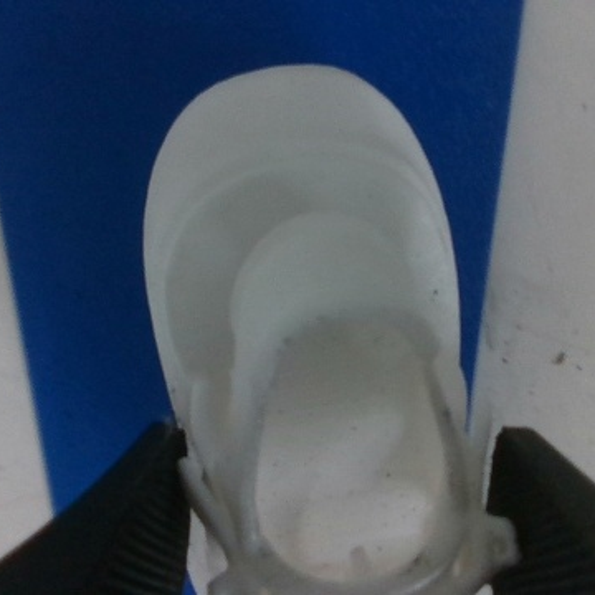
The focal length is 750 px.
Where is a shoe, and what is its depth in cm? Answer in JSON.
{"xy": [299, 265], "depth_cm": 13.4}
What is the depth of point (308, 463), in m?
0.114
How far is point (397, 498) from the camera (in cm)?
11.3
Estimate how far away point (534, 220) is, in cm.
15.1
